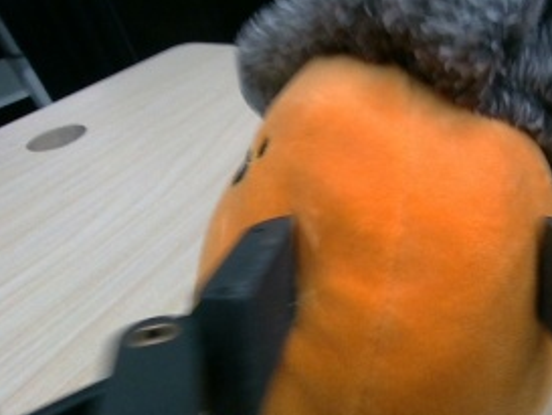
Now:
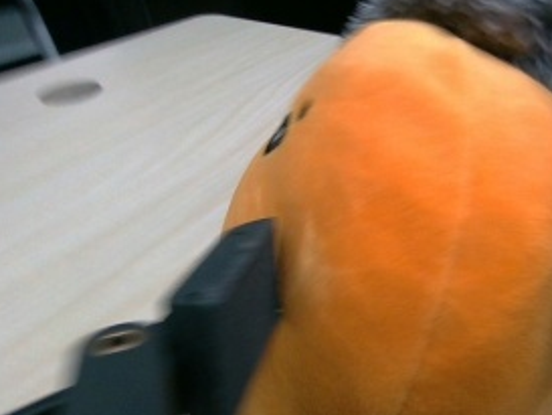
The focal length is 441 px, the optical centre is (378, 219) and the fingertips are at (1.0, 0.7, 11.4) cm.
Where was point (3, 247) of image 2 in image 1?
[3, 293]
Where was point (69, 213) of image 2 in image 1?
[63, 254]
